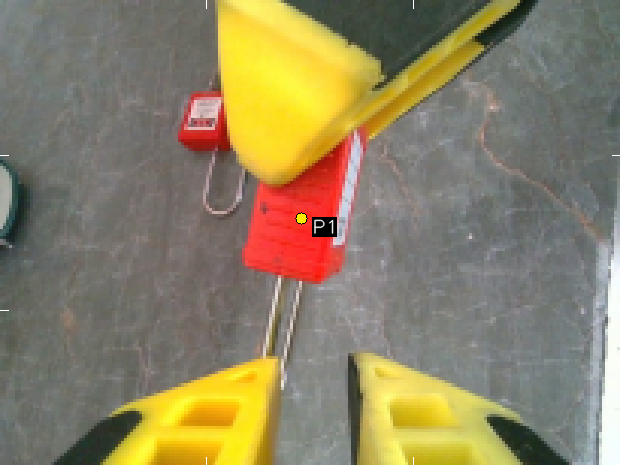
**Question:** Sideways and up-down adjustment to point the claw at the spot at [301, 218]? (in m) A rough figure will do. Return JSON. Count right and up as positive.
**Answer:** {"right_m": 0.00, "up_m": 0.04}

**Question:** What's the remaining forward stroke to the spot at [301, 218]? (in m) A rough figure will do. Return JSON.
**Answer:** {"value_m": 0.01}

